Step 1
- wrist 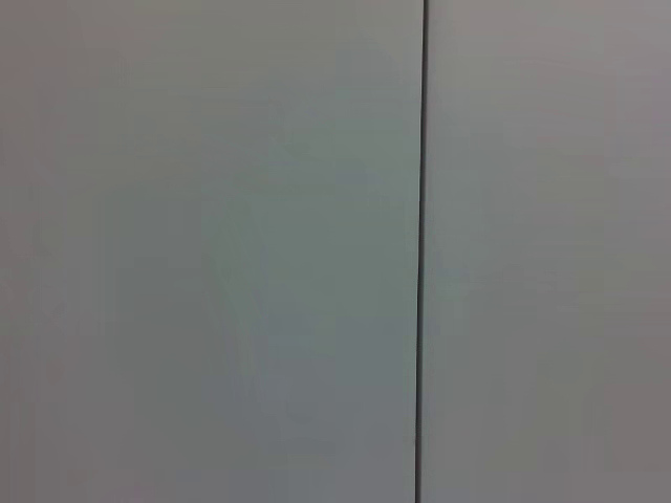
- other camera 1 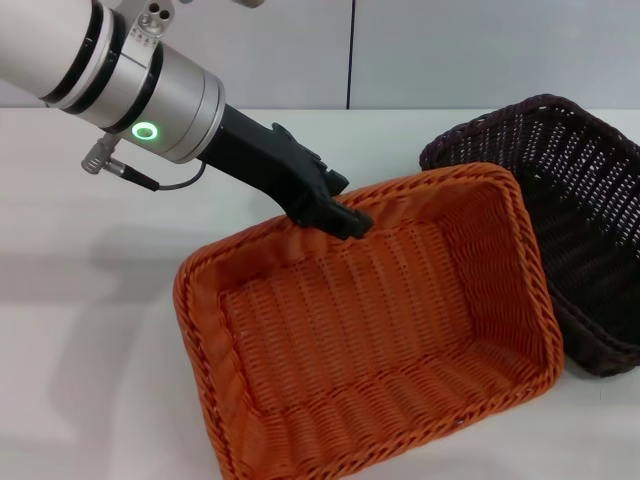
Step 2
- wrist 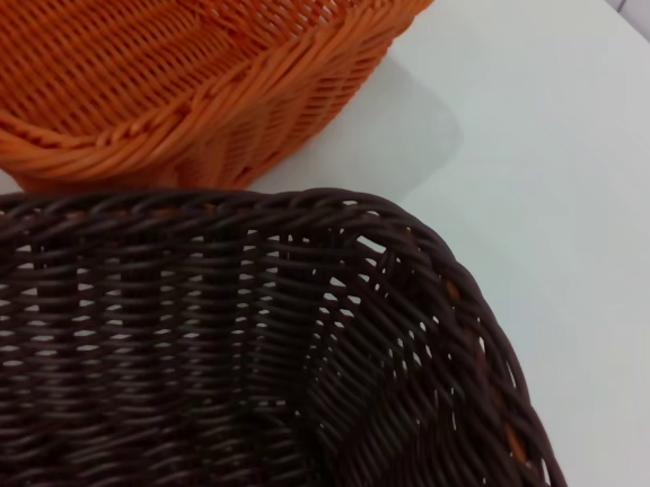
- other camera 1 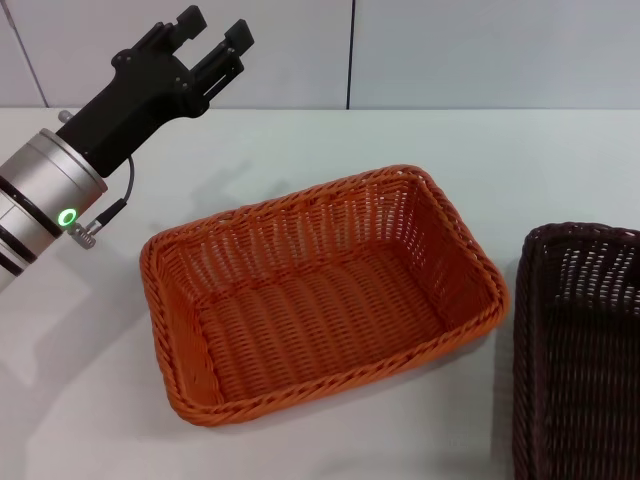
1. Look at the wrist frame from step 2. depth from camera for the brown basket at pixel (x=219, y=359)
I'd estimate 23.4 cm.
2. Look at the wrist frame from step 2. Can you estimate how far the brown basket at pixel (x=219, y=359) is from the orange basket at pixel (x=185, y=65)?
~17.0 cm
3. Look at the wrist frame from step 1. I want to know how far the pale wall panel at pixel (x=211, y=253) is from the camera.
About 35.2 cm.
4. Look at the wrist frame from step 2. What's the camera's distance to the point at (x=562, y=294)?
Its depth is about 30.9 cm.
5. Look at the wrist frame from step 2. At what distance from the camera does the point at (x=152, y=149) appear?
Roughly 20.1 cm from the viewpoint.
